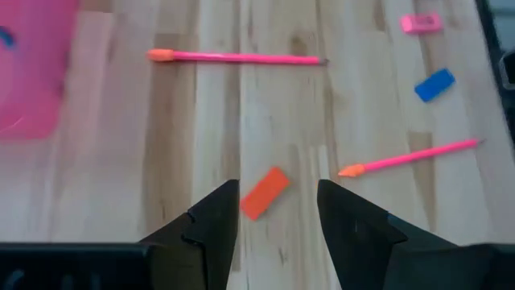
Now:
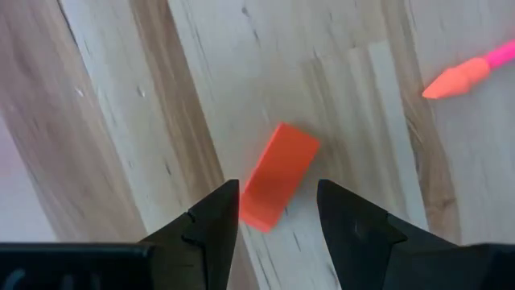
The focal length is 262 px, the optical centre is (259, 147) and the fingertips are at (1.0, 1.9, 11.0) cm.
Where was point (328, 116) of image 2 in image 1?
[295, 171]
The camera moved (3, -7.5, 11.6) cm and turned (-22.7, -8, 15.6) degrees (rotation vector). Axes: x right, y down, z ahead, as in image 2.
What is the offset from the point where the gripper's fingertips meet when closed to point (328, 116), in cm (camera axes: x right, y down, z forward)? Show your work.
In image 1: (295, 171)
Lens distortion: small
Without the rotation = (295, 171) rotated by (22.7, 8, -15.6) degrees = (327, 48)
Disparity in y = 48 - 116 = -68 px
Pixels from centre = 48 - 147 = -99 px
Depth = (focal length * move down - pixels from centre * move ahead) / disparity = (262 * (-7.5) - (-99) * 11.6) / (-68) = (-1965 - (-1148.4)) / (-68) = -816.6 / (-68) = 12.0 cm
Right of the camera = (x - centre x) * depth / focal length = (328 - 259) * 12.0 / 262 = 3.2 cm
Down from the camera = (y - centre y) * depth / focal length = (116 - 147) * 12.0 / 262 = -1.4 cm
Offset = (right, down, depth) - fingertips = (3.2, -1.4, 12.0) - (1.0, 1.9, 11.0) = (2.2, -3.3, 1.0) cm
Between the fingers? no
